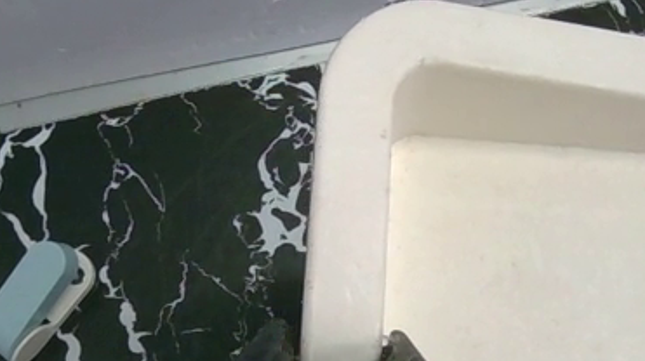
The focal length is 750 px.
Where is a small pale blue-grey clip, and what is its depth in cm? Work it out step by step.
Pixel: (32, 302)
Edge pixels: (7, 279), (63, 320)
Size in pixels = sqrt((63 - 7)**2 + (320 - 279)**2) = 69 px
Real size ~ 3.7 cm
Distance = focal length * real size / size in pixels = 750 * 3.7 / 69 = 40.2 cm
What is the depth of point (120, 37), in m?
0.413
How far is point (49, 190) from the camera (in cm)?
42.1
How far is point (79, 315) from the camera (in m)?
0.405
